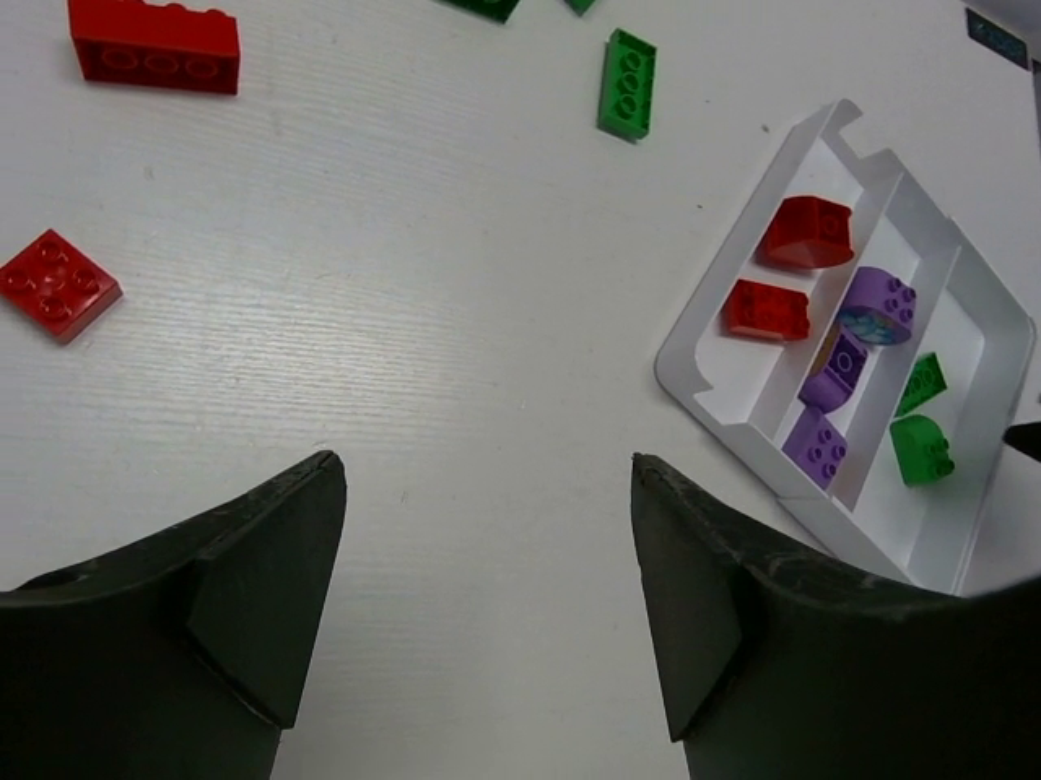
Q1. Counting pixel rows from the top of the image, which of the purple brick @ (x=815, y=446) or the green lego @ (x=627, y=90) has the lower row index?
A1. the green lego

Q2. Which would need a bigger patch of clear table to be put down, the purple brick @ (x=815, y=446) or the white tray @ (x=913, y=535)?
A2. the white tray

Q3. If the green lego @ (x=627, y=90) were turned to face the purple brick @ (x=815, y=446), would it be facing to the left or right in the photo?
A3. right

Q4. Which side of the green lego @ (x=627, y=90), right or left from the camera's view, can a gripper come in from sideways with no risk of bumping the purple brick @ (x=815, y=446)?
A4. left

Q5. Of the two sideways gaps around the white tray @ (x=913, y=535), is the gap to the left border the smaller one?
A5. no

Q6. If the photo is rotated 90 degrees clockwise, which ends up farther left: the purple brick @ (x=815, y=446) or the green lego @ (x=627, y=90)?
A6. the purple brick

